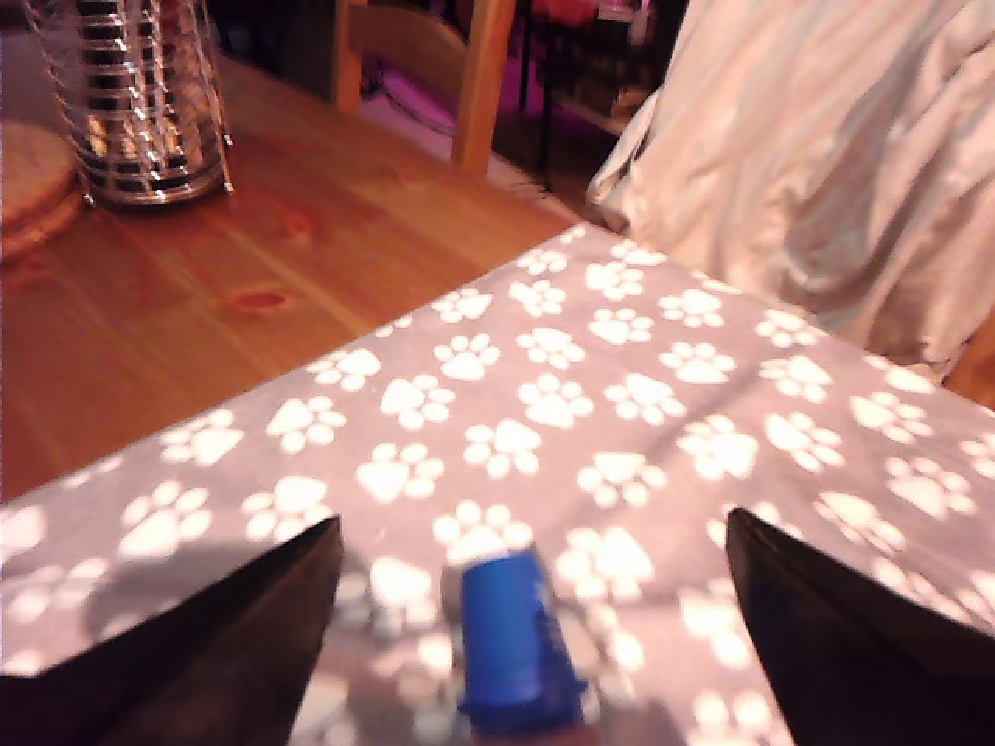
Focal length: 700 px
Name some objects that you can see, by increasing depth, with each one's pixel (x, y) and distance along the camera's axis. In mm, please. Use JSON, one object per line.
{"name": "metal candle holder", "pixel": [136, 81], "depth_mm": 402}
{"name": "round cork coaster", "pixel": [41, 195], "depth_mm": 404}
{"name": "white cloth", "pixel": [834, 162], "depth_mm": 485}
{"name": "wooden chair", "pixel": [418, 44], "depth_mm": 764}

